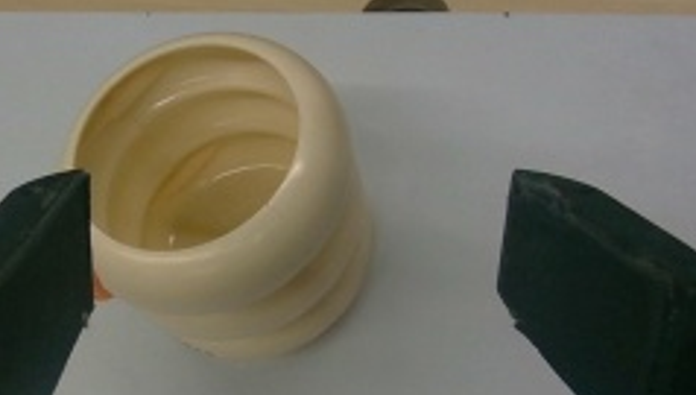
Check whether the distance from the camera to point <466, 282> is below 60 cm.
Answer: Yes
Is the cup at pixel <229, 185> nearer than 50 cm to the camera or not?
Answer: Yes
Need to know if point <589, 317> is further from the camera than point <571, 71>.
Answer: No
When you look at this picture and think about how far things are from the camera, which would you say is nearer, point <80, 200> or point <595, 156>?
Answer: Point <80, 200>
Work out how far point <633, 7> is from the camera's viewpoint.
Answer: About 33.5 cm
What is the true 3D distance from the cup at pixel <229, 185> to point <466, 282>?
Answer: About 10.9 cm
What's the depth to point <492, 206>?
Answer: About 28.1 cm
